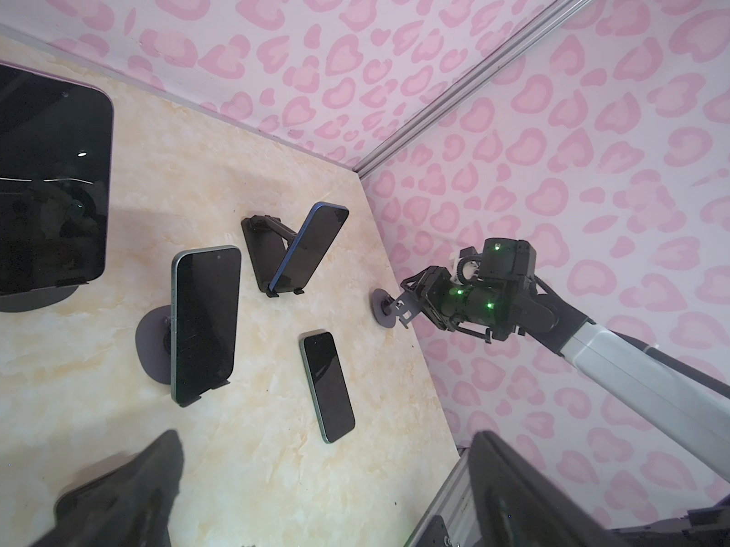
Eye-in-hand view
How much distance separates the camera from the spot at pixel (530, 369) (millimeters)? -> 712 mm
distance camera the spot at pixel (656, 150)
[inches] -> 23.7 in
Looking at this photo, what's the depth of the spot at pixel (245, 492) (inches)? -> 12.7 in
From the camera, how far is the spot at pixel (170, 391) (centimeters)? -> 27.1 cm
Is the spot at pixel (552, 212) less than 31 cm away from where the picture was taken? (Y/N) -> N
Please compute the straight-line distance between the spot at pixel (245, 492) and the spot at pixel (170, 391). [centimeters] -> 14.0 cm
